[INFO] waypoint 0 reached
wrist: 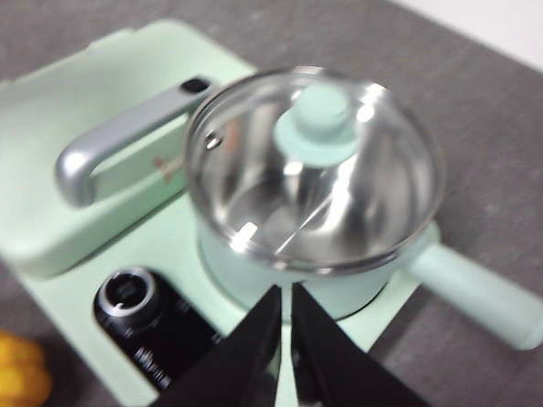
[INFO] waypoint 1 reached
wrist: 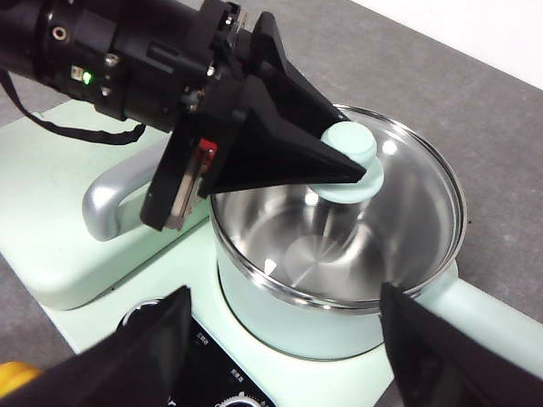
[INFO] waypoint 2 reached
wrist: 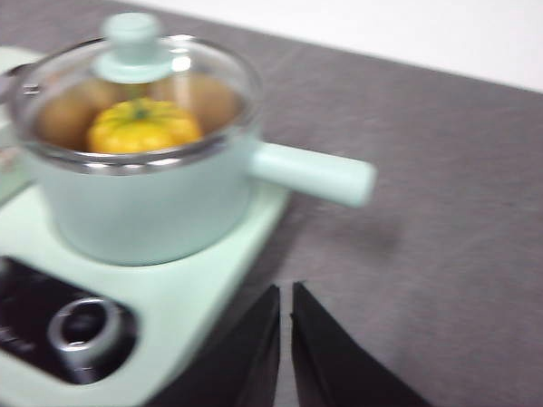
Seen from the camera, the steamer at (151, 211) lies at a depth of 24.6 cm.
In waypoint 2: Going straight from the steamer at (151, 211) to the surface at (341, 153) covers 28.4 cm.
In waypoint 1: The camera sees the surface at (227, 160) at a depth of 18.9 cm.
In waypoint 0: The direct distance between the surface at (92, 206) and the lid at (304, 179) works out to 14.8 cm.
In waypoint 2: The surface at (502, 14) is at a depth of 57.0 cm.
